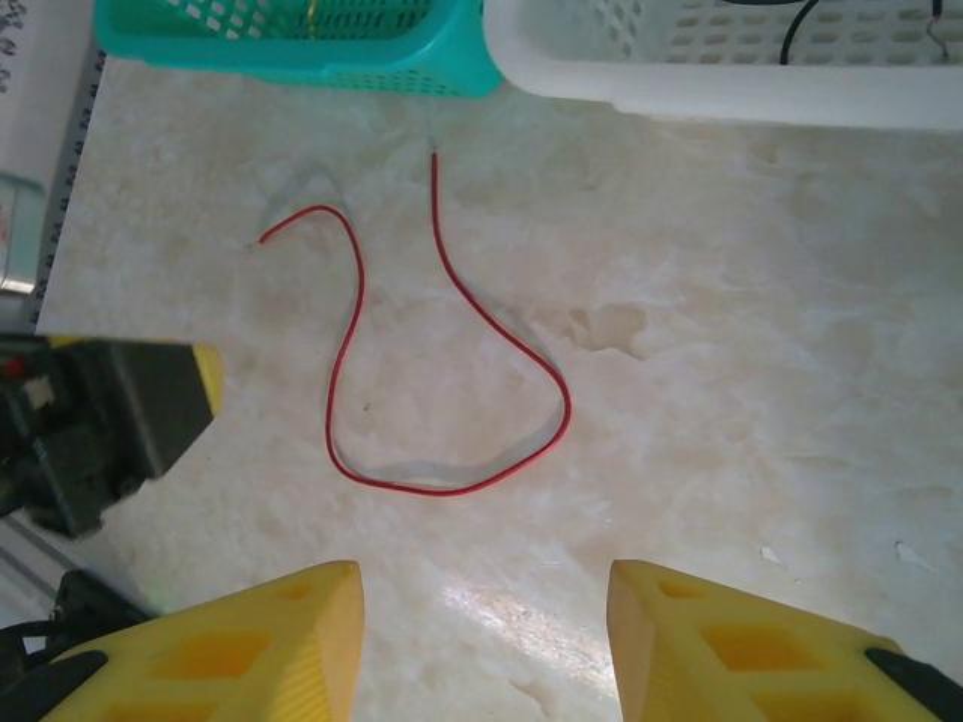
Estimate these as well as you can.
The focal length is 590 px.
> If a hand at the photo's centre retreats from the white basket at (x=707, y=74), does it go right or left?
left
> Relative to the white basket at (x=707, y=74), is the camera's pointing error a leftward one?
yes
